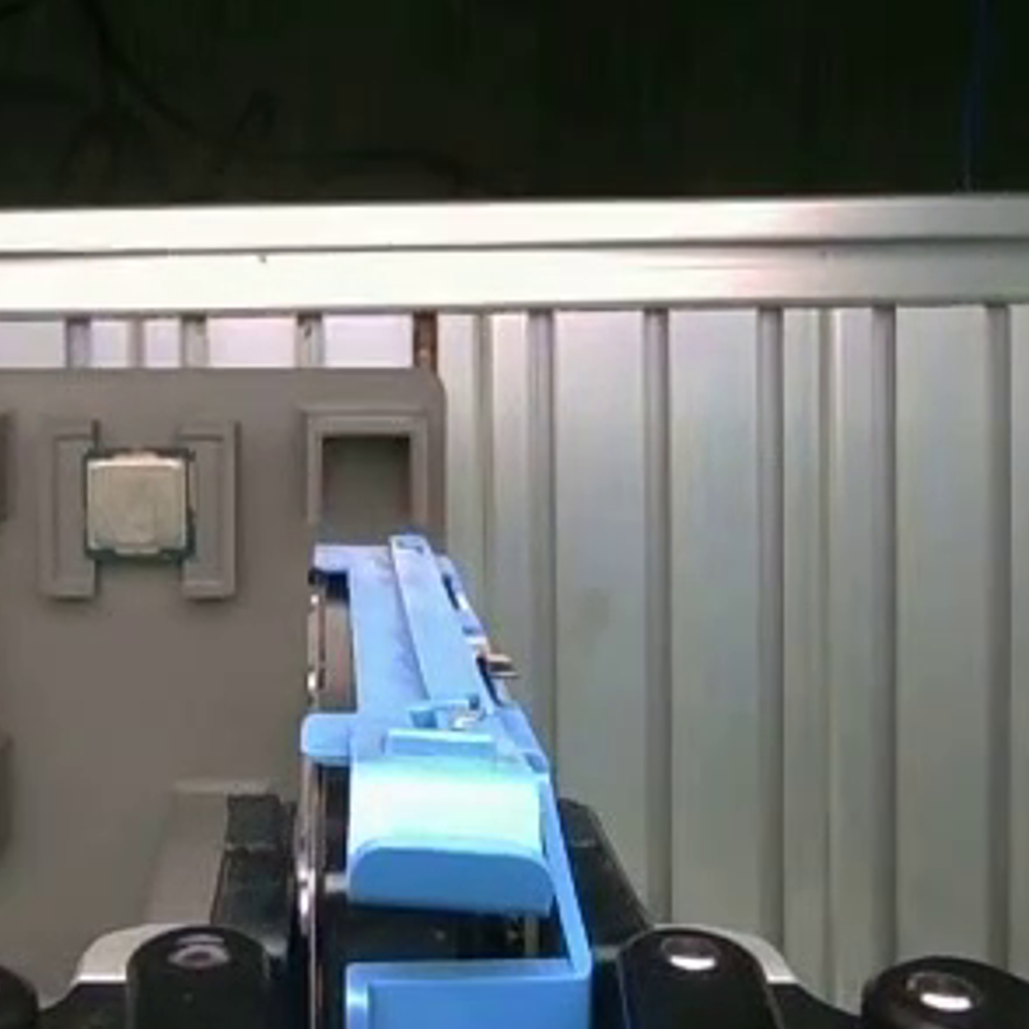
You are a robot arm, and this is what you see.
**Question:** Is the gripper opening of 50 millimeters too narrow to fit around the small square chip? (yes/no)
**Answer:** No

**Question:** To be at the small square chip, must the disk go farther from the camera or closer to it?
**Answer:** Farther

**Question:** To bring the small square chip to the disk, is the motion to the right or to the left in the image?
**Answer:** Right

